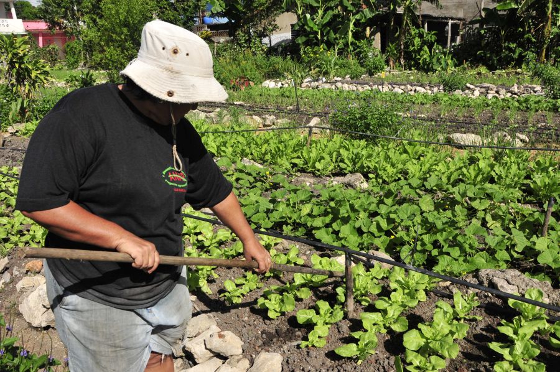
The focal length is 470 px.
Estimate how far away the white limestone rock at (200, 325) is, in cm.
292.8
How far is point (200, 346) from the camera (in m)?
2.748
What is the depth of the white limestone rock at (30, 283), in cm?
364.5
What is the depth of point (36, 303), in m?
3.225
